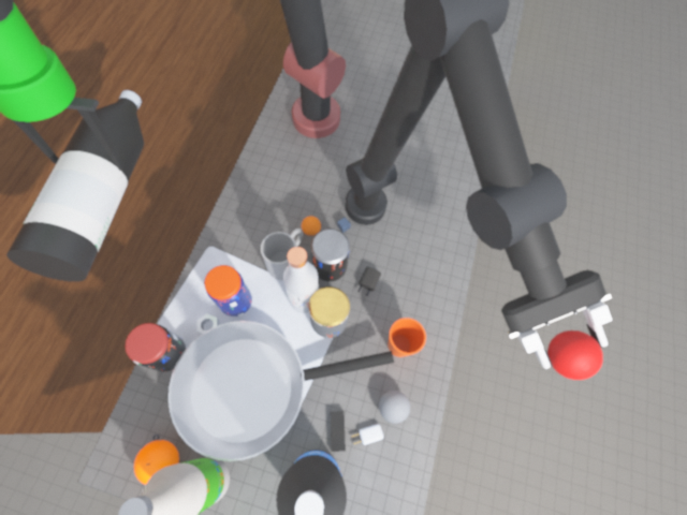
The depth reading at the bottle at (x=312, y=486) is 471 mm.
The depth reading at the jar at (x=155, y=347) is 693 mm.
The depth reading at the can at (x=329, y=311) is 726 mm.
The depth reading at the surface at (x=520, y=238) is 438 mm.
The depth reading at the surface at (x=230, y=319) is 825 mm.
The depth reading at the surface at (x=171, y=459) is 681 mm.
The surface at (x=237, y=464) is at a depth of 727 mm.
